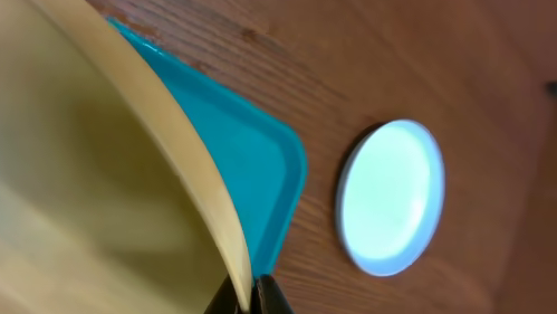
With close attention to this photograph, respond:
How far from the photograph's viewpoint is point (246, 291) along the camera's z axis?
7.7cm

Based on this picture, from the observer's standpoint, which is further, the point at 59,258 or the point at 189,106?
the point at 189,106

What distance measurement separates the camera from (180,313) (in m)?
0.12

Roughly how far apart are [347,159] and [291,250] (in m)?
0.12

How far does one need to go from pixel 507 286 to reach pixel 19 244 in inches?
30.05

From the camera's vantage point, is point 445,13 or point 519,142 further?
point 519,142

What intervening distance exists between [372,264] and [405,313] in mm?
121

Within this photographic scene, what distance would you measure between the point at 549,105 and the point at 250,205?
672mm

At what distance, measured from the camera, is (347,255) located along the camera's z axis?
429 mm

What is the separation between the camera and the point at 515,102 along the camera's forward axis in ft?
2.09

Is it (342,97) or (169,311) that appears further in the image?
(342,97)

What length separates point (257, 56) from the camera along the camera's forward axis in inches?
13.03

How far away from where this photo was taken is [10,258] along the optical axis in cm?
13.3

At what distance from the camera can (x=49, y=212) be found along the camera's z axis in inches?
4.68

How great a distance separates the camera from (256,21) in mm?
327

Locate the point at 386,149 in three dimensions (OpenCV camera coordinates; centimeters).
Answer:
(12.9, -0.9, 44.7)

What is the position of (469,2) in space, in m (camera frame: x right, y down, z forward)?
(0.265, -0.215, 0.527)

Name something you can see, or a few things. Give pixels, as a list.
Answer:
- pale yellow-green plate (50, 184)
